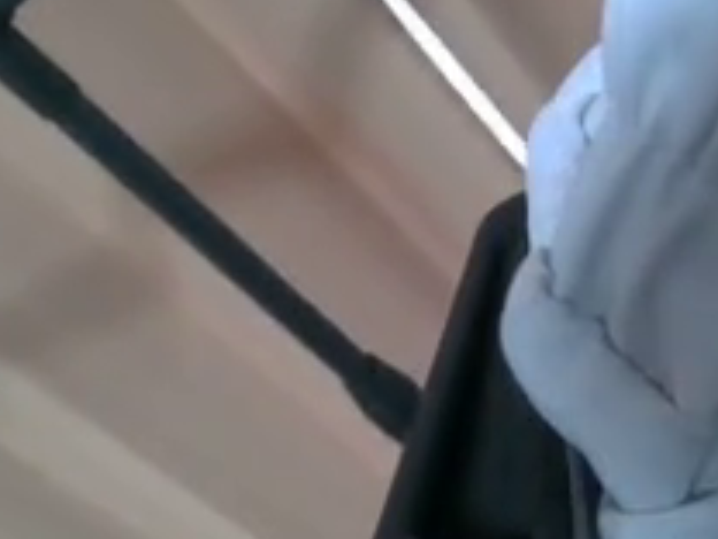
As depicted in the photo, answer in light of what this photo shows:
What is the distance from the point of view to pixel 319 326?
24.08 inches

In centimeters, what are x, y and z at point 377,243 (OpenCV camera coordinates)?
(1.7, -2.1, 92.5)

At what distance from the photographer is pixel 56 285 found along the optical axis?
0.89m

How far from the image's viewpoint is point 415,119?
842mm

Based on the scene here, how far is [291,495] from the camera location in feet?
3.38

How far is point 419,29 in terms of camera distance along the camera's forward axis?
791mm

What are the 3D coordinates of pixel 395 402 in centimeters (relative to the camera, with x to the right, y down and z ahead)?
(2.1, 7.3, 63.1)

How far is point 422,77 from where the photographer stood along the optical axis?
0.82 metres

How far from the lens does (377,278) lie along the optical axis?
93.5 cm

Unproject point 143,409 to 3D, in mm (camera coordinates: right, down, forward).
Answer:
(-171, 113, 948)

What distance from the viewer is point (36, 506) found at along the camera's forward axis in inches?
39.41

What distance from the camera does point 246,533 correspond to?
102.9 cm
